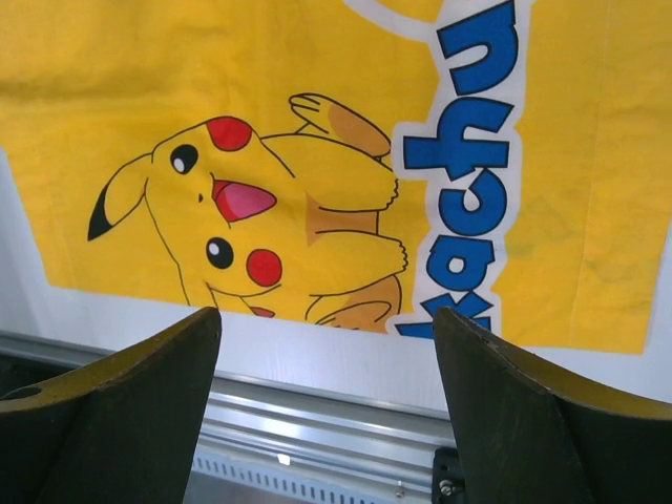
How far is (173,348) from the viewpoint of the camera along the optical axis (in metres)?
0.10

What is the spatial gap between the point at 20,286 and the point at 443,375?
52.5cm

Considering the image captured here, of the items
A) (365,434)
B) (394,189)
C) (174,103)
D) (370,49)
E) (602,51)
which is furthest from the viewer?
(365,434)

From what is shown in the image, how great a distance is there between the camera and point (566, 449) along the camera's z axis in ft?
0.22

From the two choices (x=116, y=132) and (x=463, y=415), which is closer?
(x=463, y=415)

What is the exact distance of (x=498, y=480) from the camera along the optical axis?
9.3 centimetres

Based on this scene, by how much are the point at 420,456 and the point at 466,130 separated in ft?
0.97

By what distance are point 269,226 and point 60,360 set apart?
0.35m

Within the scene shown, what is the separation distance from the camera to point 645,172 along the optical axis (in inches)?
9.52

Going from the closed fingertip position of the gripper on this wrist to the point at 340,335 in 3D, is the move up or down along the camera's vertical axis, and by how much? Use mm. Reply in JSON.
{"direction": "down", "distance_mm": 49}

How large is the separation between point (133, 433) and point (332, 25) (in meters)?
0.26

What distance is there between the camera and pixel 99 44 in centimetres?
32.0

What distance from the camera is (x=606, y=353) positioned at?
0.957 feet

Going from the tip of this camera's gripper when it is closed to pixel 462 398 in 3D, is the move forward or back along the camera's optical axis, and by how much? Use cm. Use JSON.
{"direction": "back", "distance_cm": 3.2}

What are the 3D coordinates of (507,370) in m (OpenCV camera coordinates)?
(0.037, 0.025, 0.089)

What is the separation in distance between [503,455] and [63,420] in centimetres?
8.5

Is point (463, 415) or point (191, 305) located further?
point (191, 305)

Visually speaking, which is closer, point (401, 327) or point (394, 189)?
point (394, 189)

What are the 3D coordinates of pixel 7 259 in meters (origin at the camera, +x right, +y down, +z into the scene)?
(-0.372, 0.005, 0.461)

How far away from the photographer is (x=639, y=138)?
0.24 m

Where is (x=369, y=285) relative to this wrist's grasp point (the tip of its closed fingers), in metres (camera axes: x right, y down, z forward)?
(0.030, 0.003, 0.180)

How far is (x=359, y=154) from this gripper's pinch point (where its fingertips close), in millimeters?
170

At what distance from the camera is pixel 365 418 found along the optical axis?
0.39m

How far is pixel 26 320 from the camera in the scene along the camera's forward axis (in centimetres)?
49.5

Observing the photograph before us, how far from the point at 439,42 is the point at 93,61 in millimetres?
271

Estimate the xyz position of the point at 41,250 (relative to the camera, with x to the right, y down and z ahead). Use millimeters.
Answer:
(-315, -6, 435)

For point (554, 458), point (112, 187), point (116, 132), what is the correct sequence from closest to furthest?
point (554, 458) → point (116, 132) → point (112, 187)
